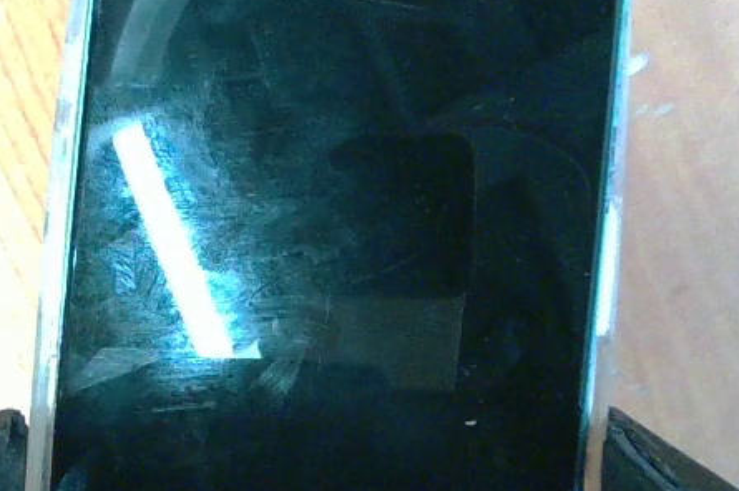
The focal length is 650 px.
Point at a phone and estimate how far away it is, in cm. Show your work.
Position in the image: (332, 241)
Edges: (49, 213), (616, 247)
Span in pixels = √((616 − 49)² + (247 − 213)²) = 568 px
Physical span ≈ 7.2 cm
Distance from the camera = focal length × physical span ÷ span in pixels = 650 × 7.2 ÷ 568 = 8.2 cm
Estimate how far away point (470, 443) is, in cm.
8.0
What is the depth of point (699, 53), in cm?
15.9
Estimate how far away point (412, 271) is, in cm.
8.1
